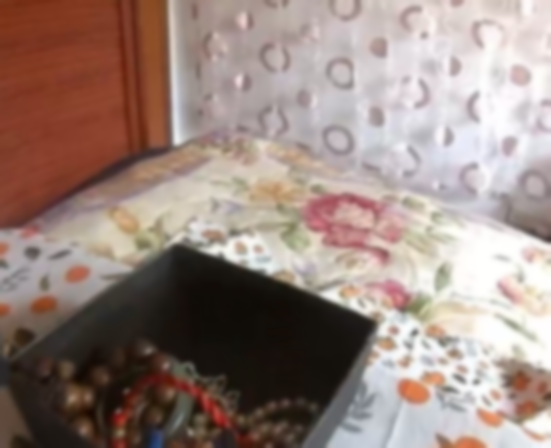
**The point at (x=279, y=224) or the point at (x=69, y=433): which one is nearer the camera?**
The point at (x=69, y=433)

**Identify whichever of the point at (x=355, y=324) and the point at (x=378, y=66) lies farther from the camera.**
The point at (x=378, y=66)

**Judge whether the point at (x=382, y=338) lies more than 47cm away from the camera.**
Yep

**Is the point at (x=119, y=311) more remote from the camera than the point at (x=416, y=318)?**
Nope

